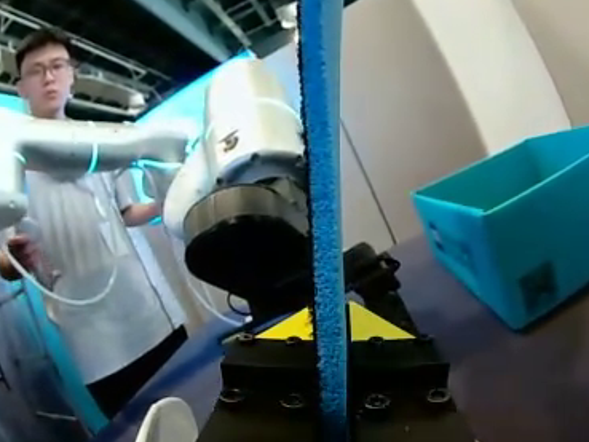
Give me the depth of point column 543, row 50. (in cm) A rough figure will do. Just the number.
141
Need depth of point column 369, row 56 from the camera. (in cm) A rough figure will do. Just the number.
163
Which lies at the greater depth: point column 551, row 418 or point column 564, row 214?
point column 564, row 214
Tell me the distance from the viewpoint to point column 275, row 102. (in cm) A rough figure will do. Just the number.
29
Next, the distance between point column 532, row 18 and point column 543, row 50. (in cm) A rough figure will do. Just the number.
21
